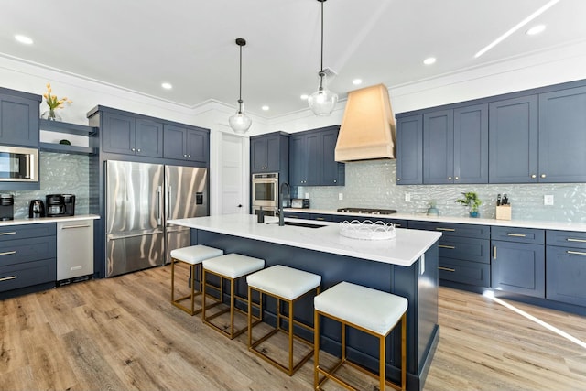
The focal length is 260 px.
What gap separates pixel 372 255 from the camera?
4.85 feet

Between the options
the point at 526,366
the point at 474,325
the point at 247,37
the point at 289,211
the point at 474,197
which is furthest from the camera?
the point at 289,211

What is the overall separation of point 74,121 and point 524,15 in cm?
570

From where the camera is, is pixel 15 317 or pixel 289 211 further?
pixel 289 211

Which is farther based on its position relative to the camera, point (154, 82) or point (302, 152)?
point (302, 152)

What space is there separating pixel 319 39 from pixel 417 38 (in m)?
1.09

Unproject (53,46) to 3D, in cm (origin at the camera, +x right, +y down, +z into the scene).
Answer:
(-284, -177, 309)

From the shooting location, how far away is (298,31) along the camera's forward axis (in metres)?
2.79

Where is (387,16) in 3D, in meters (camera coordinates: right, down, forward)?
(0.92, -1.74, 2.53)

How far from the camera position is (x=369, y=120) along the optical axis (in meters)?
4.08

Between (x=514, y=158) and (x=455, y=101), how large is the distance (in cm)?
116

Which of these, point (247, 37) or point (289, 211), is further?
point (289, 211)

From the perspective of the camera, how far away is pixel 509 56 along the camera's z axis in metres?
3.27

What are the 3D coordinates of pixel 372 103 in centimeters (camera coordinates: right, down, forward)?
(124, -144, 409)

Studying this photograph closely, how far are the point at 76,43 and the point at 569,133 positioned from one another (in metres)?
5.64

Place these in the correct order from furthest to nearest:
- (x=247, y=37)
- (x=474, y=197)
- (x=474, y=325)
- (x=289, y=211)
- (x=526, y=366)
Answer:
(x=289, y=211), (x=474, y=197), (x=247, y=37), (x=474, y=325), (x=526, y=366)

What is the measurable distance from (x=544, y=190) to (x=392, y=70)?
2.44 meters

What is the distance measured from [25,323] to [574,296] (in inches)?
209

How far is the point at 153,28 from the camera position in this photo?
2754 mm

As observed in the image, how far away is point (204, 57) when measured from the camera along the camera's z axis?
11.0 feet

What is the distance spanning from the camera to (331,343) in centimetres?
197

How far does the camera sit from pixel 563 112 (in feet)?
9.43

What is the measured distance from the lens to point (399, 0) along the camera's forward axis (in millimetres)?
2318
